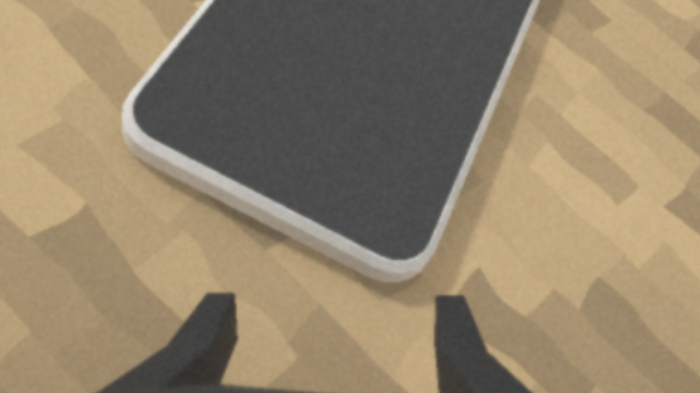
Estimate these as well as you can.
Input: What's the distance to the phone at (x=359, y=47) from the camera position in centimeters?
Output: 18.0
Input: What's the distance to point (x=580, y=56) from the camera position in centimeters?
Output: 20.8
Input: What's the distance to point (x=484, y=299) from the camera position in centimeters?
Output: 16.5
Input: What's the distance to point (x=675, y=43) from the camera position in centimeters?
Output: 22.0
